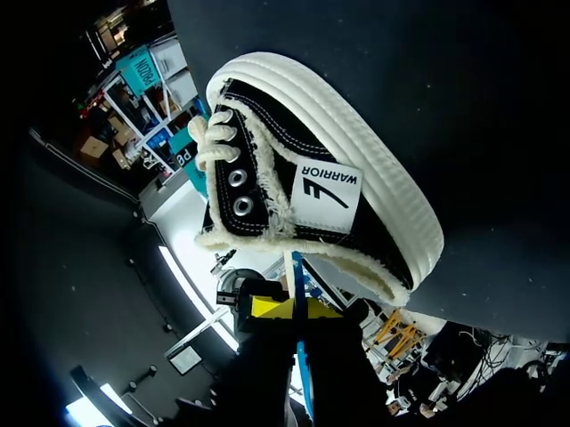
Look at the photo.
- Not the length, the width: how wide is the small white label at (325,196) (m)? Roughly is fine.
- 0.03 m
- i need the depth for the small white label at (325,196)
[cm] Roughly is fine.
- 9 cm
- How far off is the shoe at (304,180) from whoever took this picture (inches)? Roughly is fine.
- 4 in
